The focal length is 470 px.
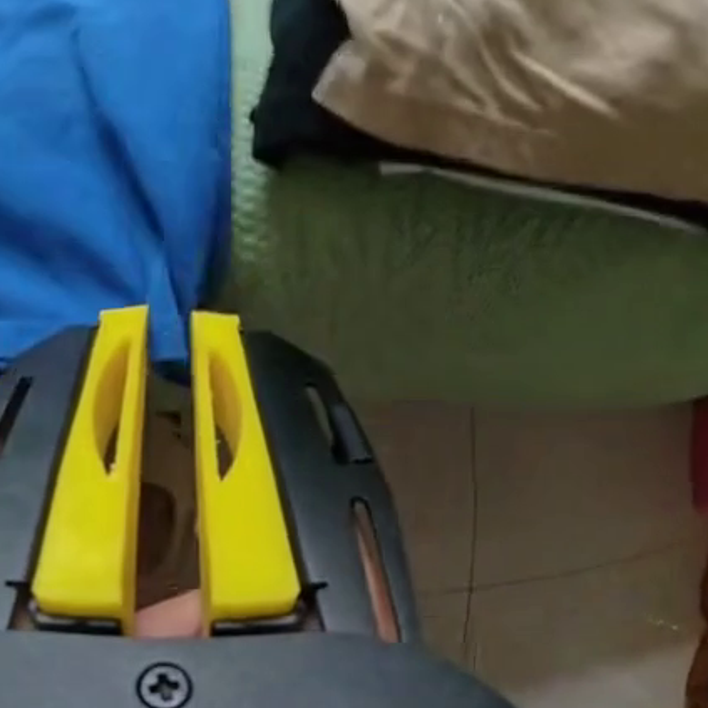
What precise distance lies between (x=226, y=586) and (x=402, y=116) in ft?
0.463

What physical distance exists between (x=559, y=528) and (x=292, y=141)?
0.710 metres

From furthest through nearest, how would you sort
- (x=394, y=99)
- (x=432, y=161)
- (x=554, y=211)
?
(x=554, y=211) → (x=432, y=161) → (x=394, y=99)

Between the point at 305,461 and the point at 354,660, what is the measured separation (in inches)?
1.46

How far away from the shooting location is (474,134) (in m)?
0.152

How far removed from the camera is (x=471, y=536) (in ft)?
2.208

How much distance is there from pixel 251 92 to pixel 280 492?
191 millimetres

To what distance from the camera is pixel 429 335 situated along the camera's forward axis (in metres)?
0.220

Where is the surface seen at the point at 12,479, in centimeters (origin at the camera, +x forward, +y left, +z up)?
(6.1, 5.4, -2.2)

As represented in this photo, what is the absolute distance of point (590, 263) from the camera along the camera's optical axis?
22.5 centimetres

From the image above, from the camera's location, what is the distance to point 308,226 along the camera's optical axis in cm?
19.5

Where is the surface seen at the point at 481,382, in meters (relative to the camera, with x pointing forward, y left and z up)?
(0.240, -0.064, -0.014)

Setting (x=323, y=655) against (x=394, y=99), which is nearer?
(x=323, y=655)

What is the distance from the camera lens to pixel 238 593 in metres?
0.062

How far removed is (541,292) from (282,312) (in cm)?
12.3

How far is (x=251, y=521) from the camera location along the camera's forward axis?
71 mm

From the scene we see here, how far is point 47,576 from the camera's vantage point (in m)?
0.053

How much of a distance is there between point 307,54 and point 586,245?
0.154 m

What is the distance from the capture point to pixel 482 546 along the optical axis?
67.0cm

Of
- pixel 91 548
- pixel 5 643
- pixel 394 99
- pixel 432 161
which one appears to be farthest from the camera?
pixel 432 161

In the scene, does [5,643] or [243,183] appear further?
[243,183]

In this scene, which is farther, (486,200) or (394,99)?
(486,200)

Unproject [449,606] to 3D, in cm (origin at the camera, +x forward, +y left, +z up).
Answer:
(64.6, -16.0, -35.5)
